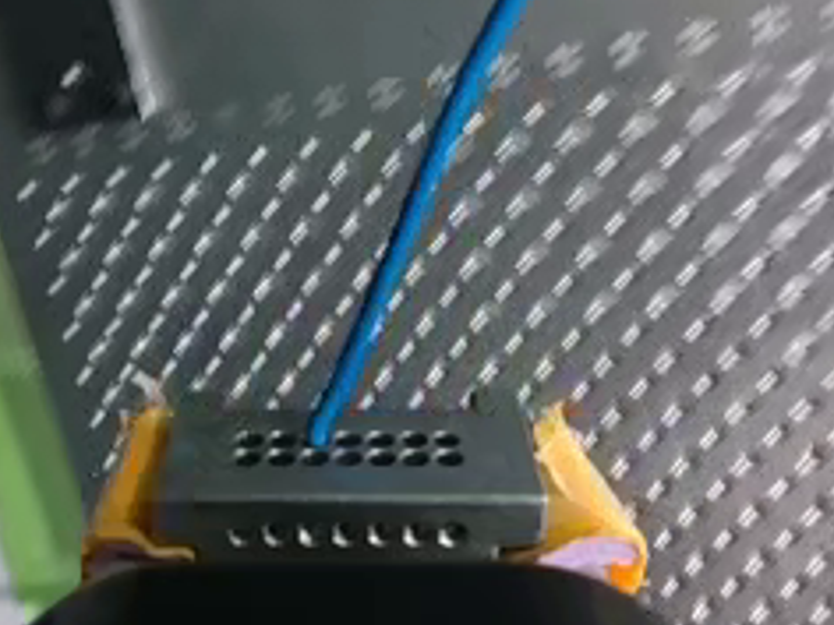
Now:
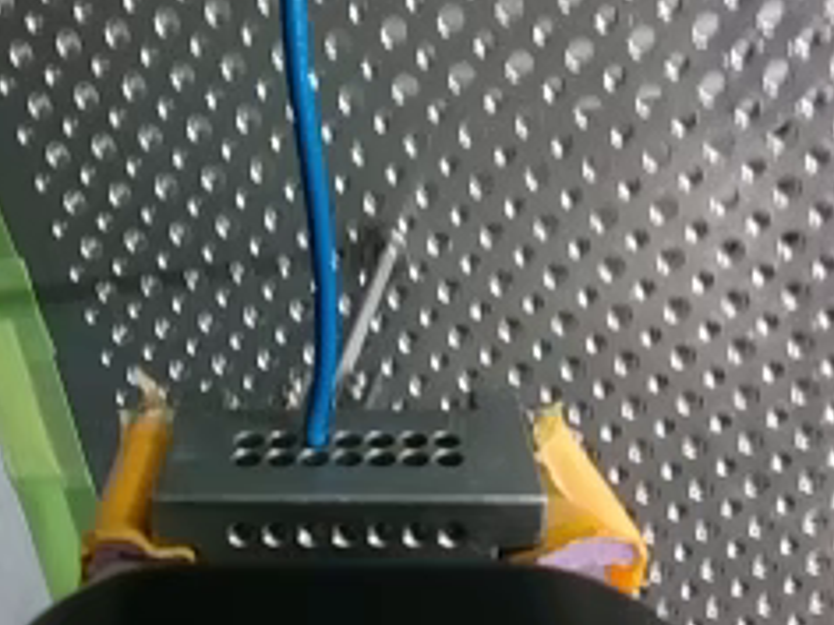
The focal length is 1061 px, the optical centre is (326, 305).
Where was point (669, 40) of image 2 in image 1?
[711, 470]
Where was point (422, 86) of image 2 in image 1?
hidden
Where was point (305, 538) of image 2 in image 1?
moved
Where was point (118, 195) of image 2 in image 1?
hidden
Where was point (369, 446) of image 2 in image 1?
on the gripper
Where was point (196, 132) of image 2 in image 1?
hidden
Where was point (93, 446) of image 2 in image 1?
out of view
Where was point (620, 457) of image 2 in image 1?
out of view
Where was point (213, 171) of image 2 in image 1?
hidden
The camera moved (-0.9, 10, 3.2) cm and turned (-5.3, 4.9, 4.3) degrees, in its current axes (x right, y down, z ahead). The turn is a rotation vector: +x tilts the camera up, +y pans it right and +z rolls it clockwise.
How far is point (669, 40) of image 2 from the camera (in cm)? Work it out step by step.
In image 1: (711, 470)
Lens distortion: small
With the camera's turn undone = (711, 470) rotated by (5.3, -4.9, -4.3) degrees = (616, 343)
Shift in y = 343 - 40 = 303 px
Pixels from centre = 343 - 305 = 38 px
Depth = (focal length * move down - pixels from centre * move ahead) / shift = (1061 * 10 - 38 * 3.2) / 303 = (10610 - 121.6) / 303 = 10488.4 / 303 = 34.6 cm
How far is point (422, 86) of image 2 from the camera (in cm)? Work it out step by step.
In image 1: hidden, so can't triangulate
Depth: about 37.3 cm
